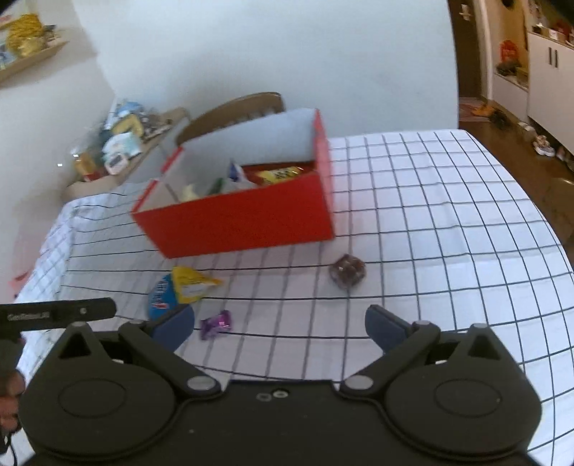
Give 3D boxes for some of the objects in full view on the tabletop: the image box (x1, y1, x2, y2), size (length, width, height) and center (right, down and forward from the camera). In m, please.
brown wrapped candy: [329, 254, 366, 290], [0.036, 0.029, 0.025], [0.068, 0.045, 0.286] m

